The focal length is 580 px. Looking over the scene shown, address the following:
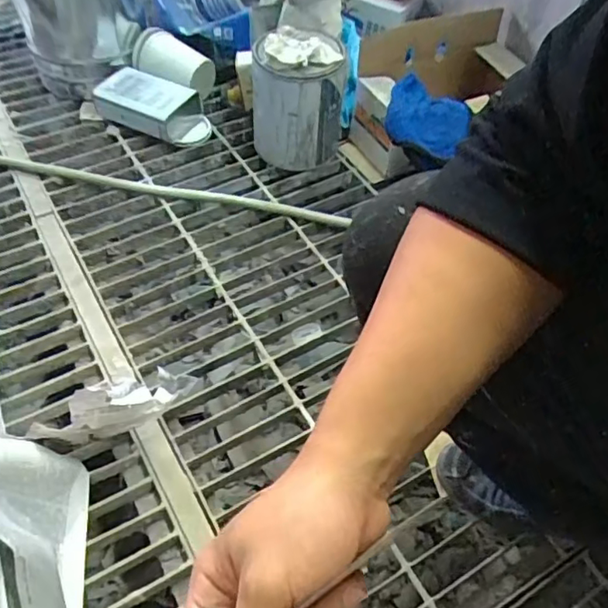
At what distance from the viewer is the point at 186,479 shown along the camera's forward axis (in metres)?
0.742

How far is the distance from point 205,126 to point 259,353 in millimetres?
511

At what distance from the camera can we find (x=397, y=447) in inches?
12.61

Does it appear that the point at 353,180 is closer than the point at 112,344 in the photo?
No

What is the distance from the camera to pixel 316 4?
1073 millimetres

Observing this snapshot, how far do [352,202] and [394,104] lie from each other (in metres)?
0.193

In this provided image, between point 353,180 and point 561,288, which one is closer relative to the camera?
point 561,288

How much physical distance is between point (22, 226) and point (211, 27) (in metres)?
0.488

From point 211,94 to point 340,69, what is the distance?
298 millimetres

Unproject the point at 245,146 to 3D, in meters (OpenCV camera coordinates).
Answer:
(-0.113, -0.302, 1.123)

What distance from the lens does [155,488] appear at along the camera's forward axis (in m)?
0.742

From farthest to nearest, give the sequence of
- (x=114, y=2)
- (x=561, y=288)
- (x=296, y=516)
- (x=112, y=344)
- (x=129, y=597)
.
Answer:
(x=114, y=2) → (x=112, y=344) → (x=129, y=597) → (x=561, y=288) → (x=296, y=516)

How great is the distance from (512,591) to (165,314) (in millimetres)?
607

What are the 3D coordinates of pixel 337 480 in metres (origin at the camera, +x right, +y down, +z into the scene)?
(0.017, 0.088, 0.293)

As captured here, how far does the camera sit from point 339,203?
105.5 centimetres

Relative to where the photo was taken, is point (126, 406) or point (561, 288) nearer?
point (561, 288)

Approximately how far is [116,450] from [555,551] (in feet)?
1.882

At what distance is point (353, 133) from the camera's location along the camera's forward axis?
1111mm

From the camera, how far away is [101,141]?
1094 millimetres

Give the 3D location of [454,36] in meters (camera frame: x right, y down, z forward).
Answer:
(0.270, -0.478, 1.046)

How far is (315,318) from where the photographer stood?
919 mm

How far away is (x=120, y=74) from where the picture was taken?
1.096m

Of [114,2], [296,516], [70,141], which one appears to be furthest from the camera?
[70,141]
